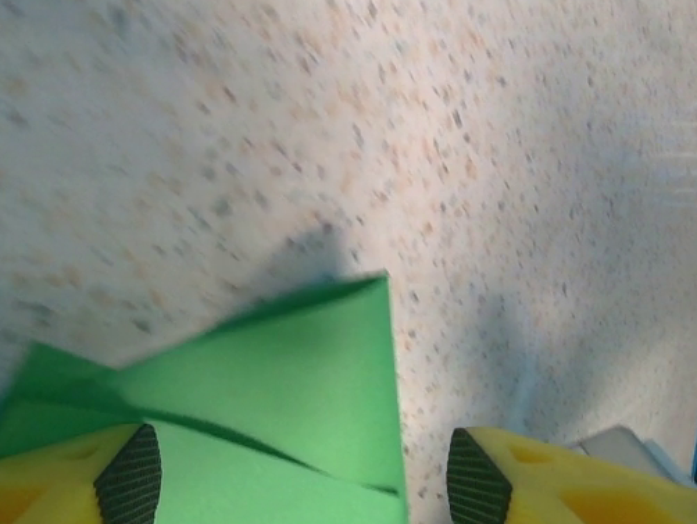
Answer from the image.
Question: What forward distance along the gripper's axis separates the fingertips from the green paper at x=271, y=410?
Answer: approx. 0.022m

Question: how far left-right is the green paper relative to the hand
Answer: left by 0.007m

